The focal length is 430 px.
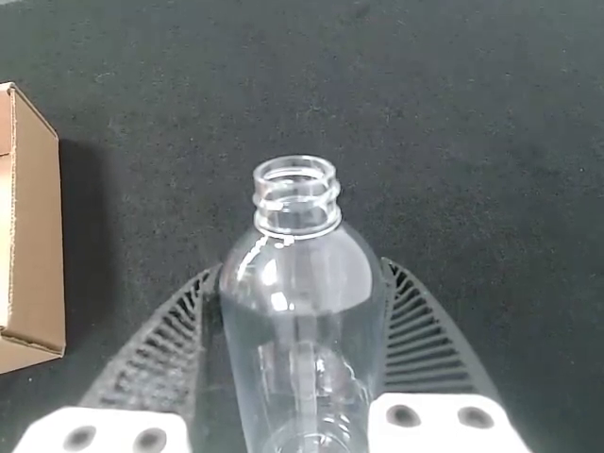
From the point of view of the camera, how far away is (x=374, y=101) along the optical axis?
0.289m

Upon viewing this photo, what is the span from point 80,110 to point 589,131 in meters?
0.341

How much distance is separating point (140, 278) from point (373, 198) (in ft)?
0.474

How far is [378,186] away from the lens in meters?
0.260

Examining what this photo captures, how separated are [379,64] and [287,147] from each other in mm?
93

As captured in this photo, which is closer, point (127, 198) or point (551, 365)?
point (551, 365)

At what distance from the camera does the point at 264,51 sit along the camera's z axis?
32.1 cm

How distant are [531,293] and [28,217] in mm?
265

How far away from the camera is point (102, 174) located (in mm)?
284

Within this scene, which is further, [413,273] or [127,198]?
[127,198]

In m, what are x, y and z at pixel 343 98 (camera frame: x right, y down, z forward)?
(0.031, -0.084, 0.293)

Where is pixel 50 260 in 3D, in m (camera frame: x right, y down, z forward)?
(-0.136, 0.021, 0.236)

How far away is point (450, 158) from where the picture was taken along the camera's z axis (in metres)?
0.264

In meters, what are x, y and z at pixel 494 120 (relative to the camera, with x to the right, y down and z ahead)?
(0.124, -0.064, 0.273)

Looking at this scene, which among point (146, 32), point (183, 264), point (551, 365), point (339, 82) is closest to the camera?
point (551, 365)

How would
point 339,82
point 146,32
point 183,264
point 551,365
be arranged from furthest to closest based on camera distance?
point 146,32
point 339,82
point 183,264
point 551,365

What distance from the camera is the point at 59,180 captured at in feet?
0.923

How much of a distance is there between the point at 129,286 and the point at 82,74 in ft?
0.607

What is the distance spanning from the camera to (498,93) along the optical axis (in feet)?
0.925

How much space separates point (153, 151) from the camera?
0.289 metres

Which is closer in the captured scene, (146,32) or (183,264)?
(183,264)

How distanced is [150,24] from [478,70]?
0.255 meters

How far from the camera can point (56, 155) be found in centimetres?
28.5
